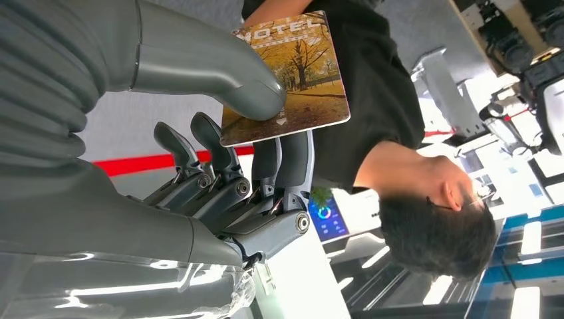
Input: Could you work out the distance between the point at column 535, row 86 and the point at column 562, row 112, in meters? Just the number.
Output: 0.16
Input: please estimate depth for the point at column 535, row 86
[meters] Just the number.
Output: 1.28
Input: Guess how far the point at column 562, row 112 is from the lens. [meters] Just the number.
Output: 1.23
